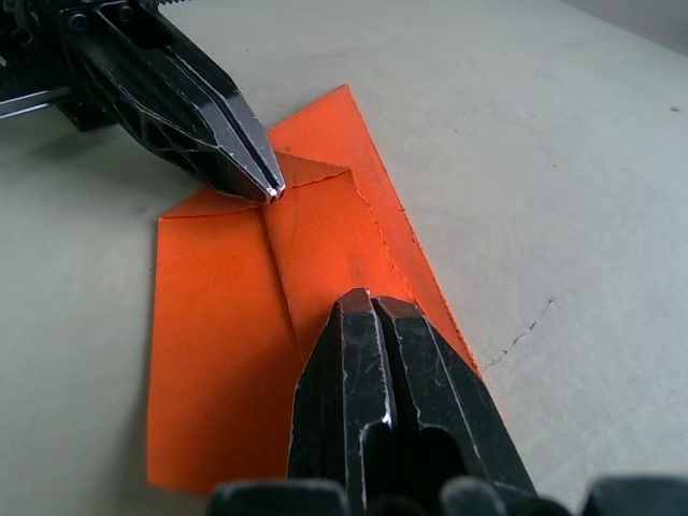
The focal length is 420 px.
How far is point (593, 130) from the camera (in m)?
0.157
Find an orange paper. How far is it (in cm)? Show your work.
Location: (252, 278)
Opposite edges: (152, 355), (414, 234)
Apparent span = √((414 - 152)² + (355 - 234)²) = 289 px
True span ≈ 7.4 cm
Depth = focal length · true span / apparent span = 420 · 7.4 / 289 = 10.8 cm
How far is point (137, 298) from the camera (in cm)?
10.5
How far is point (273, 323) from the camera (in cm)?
10.5
